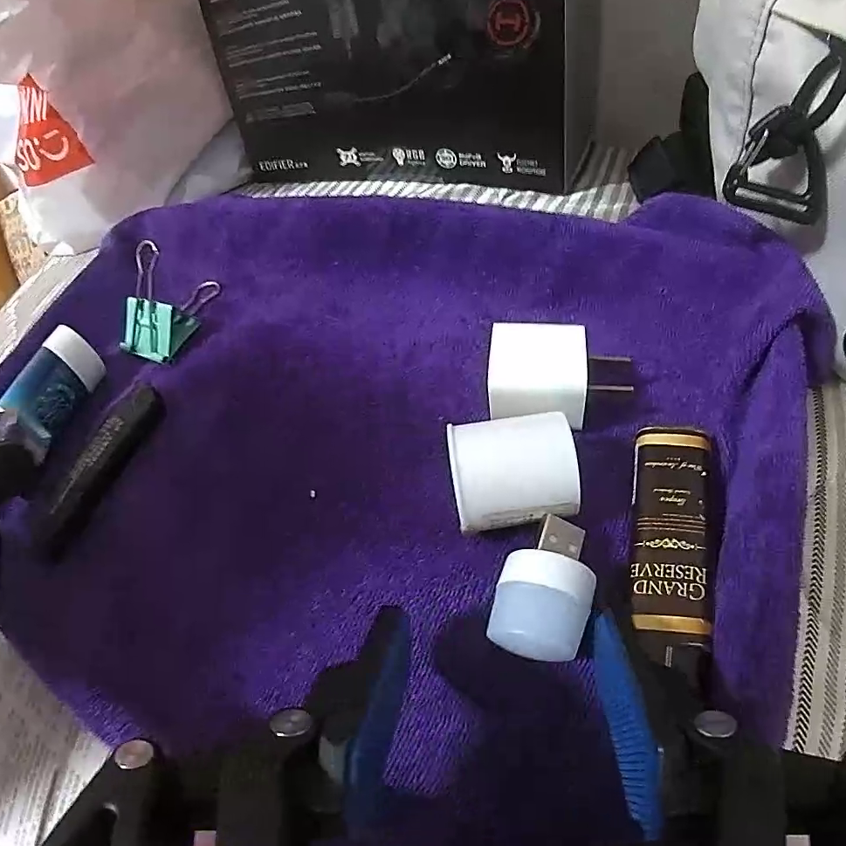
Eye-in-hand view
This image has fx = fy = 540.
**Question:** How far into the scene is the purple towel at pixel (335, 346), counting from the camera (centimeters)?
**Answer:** 19.5 centimeters.

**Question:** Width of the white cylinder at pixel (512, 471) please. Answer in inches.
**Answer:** 1.2 inches.

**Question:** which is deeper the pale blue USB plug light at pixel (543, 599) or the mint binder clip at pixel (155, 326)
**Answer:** The mint binder clip.

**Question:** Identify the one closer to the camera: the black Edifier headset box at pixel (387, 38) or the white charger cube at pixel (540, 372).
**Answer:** The white charger cube.

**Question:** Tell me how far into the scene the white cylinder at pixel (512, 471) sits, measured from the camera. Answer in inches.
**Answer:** 5.2 inches.

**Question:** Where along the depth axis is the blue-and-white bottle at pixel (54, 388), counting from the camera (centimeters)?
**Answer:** 16.9 centimeters.

